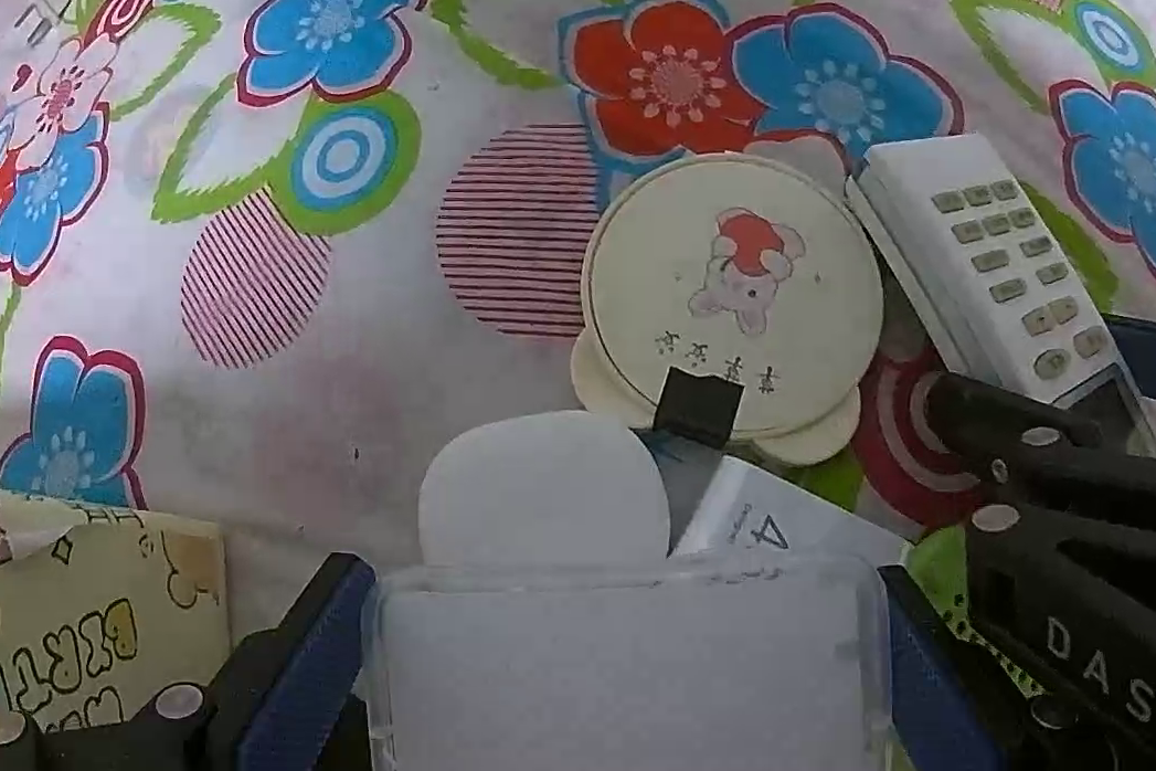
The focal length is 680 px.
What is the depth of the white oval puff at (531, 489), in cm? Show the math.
Real span ≈ 5.3 cm
Edge pixels: (421, 489), (664, 489)
Apparent span = 664 − 421 = 243 px
Distance = focal length × real span / apparent span = 680 × 5.3 / 243 = 14.8 cm
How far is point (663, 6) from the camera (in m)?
0.19
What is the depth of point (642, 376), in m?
0.16
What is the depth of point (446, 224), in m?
0.18
